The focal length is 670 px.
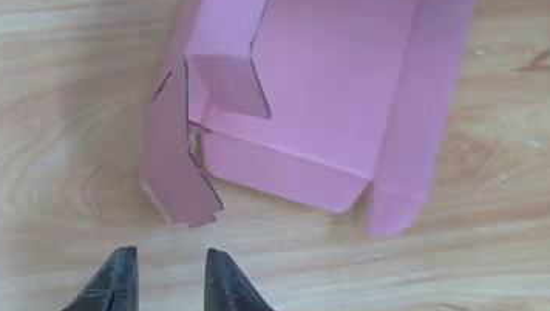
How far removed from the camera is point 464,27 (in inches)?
12.70

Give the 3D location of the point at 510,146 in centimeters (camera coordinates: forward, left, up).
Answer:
(35.5, -11.6, 0.4)

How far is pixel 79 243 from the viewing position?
266 millimetres

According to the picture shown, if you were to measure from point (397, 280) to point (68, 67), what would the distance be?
0.583 ft

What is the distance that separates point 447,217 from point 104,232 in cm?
16.5

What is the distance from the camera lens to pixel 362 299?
1.019 feet

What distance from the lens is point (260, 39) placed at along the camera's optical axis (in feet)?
1.00

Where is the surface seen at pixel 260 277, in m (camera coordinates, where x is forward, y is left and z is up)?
(0.293, 0.007, -0.054)

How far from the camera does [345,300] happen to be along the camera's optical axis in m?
0.31

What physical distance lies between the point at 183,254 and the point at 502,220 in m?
0.16

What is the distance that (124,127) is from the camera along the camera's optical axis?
0.28 meters

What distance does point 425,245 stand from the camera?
0.33 metres

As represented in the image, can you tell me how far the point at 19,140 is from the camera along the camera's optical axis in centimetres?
26.3

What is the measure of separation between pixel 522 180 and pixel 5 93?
9.97 inches

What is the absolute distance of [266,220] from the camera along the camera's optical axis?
0.30 m

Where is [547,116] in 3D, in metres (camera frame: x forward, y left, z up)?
(0.367, -0.137, 0.019)

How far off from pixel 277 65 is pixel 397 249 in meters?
0.10

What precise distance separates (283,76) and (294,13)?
32 mm
